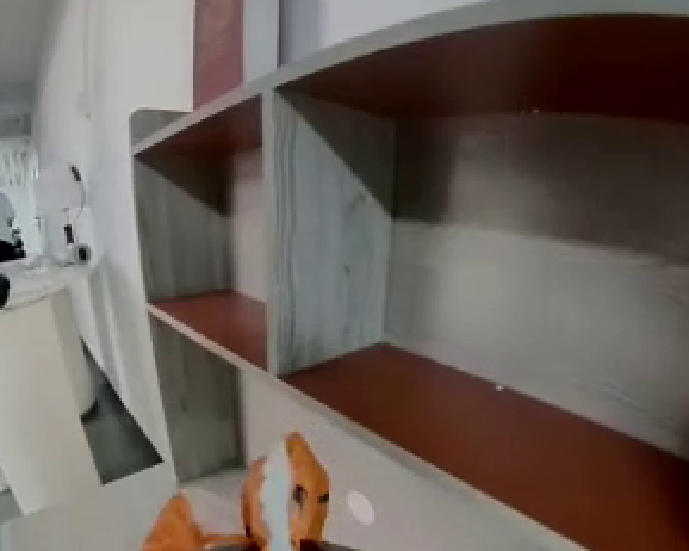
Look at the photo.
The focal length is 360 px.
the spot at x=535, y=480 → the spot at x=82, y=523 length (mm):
641
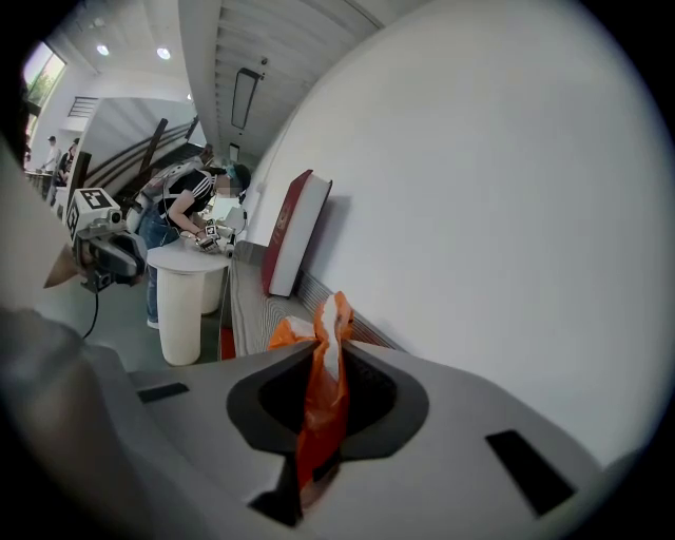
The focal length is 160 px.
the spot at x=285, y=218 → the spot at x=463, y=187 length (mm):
267
